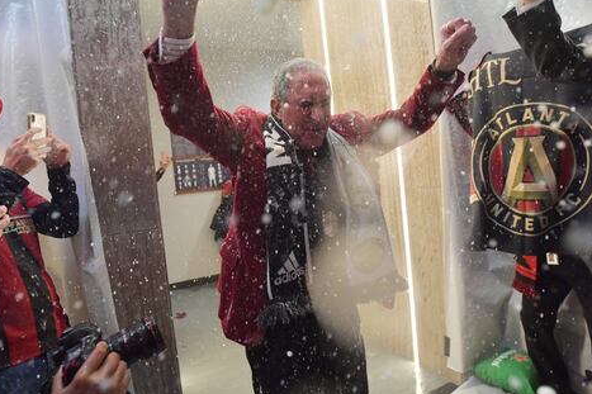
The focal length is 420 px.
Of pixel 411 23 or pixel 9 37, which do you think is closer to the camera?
pixel 9 37

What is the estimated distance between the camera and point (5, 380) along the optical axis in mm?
1016

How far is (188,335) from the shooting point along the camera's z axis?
2.59 m

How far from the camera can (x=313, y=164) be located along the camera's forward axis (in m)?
1.12

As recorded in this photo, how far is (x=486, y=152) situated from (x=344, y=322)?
2.72 feet

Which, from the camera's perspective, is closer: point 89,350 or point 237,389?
point 89,350

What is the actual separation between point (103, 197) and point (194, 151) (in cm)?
252

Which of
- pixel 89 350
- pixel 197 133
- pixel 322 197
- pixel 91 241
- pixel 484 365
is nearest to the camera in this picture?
pixel 89 350

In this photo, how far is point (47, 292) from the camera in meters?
1.15

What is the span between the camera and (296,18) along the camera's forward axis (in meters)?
2.73

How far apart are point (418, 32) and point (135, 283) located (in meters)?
1.58

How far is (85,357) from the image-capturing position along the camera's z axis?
570 mm

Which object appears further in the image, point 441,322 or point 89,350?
point 441,322

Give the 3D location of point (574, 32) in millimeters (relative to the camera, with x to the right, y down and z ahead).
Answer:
(872, -517, 1315)

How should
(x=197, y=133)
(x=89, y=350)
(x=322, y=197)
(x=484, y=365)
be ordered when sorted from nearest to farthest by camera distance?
(x=89, y=350) < (x=197, y=133) < (x=322, y=197) < (x=484, y=365)

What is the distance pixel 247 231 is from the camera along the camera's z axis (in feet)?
3.44

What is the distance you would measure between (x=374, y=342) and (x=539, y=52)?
1.77m

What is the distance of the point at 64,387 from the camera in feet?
1.78

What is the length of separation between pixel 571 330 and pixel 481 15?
1.30m

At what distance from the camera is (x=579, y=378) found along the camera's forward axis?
166 centimetres

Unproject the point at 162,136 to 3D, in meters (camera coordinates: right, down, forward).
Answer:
(-1.19, -0.55, 3.69)

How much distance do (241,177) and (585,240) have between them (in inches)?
43.7

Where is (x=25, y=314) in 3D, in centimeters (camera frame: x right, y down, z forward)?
(-69, 30, 106)
